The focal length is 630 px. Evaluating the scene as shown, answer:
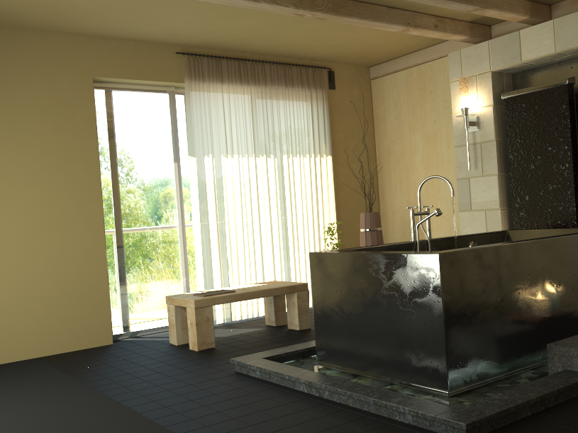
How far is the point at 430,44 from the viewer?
6527mm

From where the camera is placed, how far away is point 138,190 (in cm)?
579

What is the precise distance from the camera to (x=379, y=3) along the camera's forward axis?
202 inches

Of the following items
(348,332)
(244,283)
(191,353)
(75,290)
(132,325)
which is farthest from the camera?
(244,283)

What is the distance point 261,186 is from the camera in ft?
20.7

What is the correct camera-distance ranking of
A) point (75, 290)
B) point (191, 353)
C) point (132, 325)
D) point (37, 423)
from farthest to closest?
1. point (132, 325)
2. point (75, 290)
3. point (191, 353)
4. point (37, 423)

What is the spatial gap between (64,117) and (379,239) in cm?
312

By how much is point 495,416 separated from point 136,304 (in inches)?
149

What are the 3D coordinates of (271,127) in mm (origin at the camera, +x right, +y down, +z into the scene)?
(-182, -913, 6445)

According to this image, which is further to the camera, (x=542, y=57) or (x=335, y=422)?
(x=542, y=57)

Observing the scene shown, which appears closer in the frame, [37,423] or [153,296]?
[37,423]

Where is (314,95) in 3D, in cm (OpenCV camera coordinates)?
(27, -130, 679)

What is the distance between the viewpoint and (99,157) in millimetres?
5587

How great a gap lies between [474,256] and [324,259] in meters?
0.95

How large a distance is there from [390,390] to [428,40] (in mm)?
4140

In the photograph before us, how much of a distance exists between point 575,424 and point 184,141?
4.39 meters

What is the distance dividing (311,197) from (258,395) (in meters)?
3.45

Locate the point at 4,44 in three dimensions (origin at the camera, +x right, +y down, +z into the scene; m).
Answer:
(-2.27, -1.37, 5.00)

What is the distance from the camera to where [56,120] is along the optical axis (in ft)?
17.1

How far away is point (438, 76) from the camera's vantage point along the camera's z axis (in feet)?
21.4

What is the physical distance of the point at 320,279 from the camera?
3.94 m

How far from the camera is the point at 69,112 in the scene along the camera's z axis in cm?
528

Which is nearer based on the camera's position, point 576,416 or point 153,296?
point 576,416
